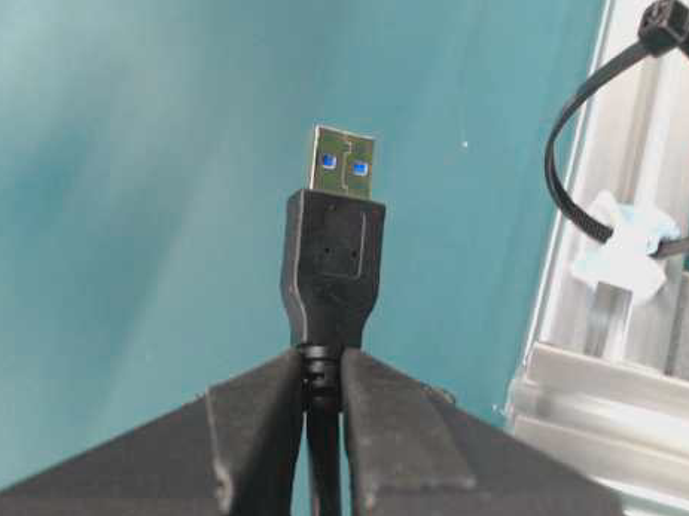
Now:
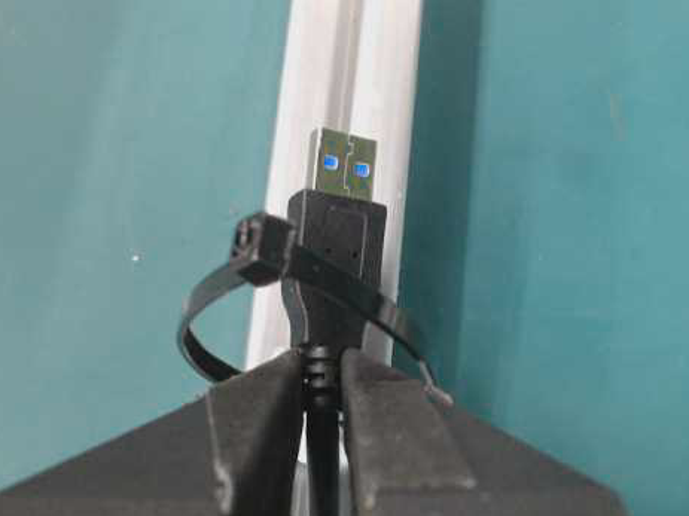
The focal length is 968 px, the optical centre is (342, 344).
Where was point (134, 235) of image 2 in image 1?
[469, 128]
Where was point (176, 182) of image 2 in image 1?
[507, 91]
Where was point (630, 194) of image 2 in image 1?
out of view
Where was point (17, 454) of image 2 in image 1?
hidden
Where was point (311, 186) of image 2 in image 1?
moved
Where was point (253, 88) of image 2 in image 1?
[578, 25]
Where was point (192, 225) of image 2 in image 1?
[517, 125]
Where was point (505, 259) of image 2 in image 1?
out of view
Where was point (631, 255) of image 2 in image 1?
out of view
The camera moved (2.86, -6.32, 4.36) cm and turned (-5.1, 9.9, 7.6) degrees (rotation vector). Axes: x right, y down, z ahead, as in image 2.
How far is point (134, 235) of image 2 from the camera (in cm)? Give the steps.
Match in image 1: (469, 128)
Lens distortion: small
Corrected for the turn = (469, 128) rotated by (5.1, -9.9, -7.6) degrees = (266, 33)
Disparity in y = 33 − 235 = -202 px
Pixels from centre = 33 − 344 = -311 px
Depth = (focal length × move down − pixels from centre × move ahead) ÷ disparity = (968 × (-6.32) − (-311) × 4.36) ÷ (-202) = (-6117.76 − (-1355.96)) ÷ (-202) = -4761.8 ÷ (-202) = 23.6 cm
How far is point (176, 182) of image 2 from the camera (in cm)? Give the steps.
Match in image 1: (507, 91)
Lens distortion: small
Corrected for the turn = (507, 91) rotated by (5.1, -9.9, -7.6) degrees = (300, -9)
Disparity in y = -9 − 182 = -191 px
Pixels from centre = -9 − 344 = -353 px
Depth = (focal length × move down − pixels from centre × move ahead) ÷ disparity = (968 × (-6.32) − (-353) × 4.36) ÷ (-191) = (-6117.76 − (-1539.08)) ÷ (-191) = -4578.68 ÷ (-191) = 24.0 cm
